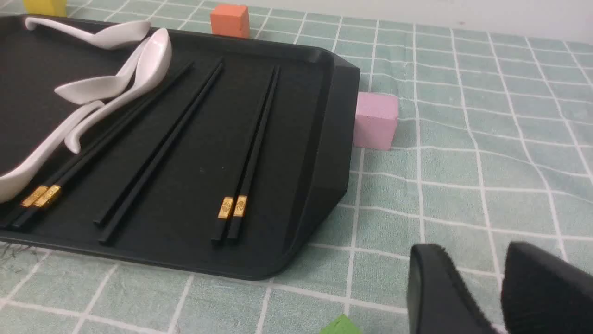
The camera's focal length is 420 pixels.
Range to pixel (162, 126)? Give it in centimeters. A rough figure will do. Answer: About 36 cm.
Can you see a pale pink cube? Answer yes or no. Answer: Yes.
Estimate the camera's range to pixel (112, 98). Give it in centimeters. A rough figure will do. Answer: About 38 cm.
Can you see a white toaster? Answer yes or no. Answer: No.
